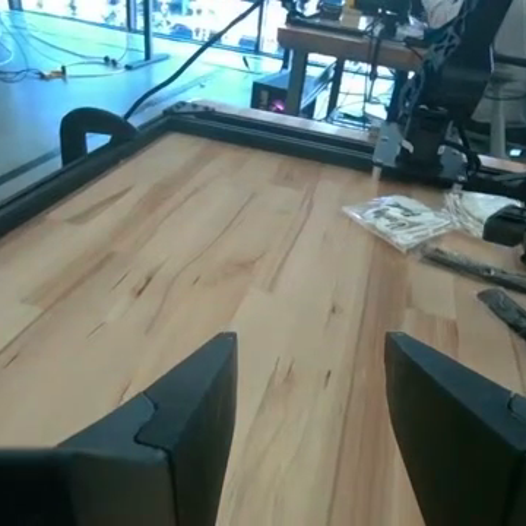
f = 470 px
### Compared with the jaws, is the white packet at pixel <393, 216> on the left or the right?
Right

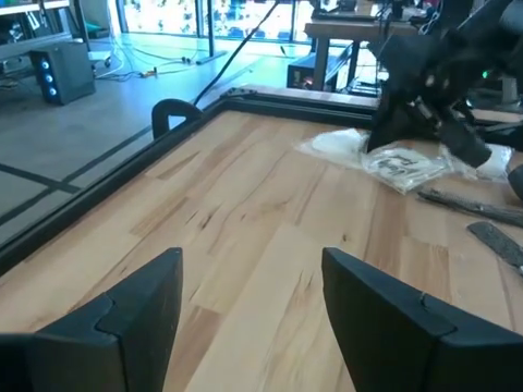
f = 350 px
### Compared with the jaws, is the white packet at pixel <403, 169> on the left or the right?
Right

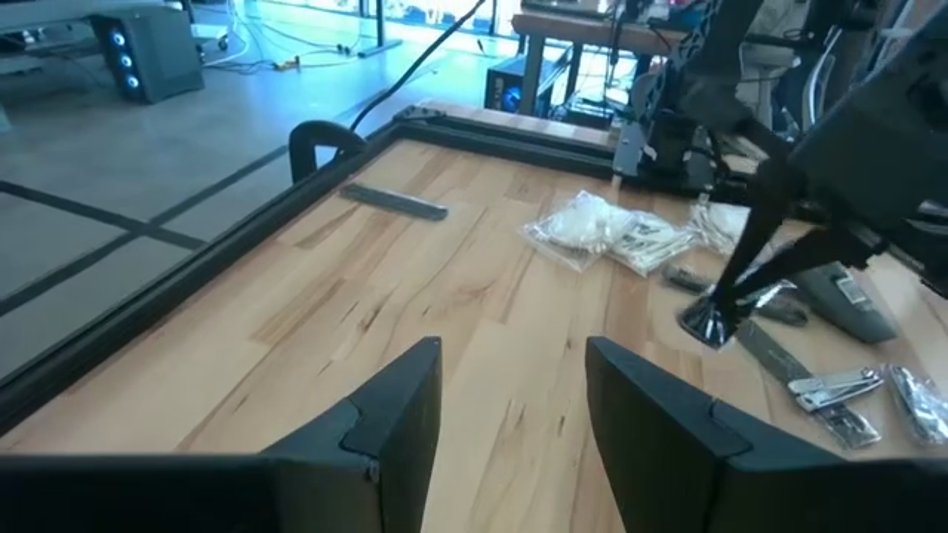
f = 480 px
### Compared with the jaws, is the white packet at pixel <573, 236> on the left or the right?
Right

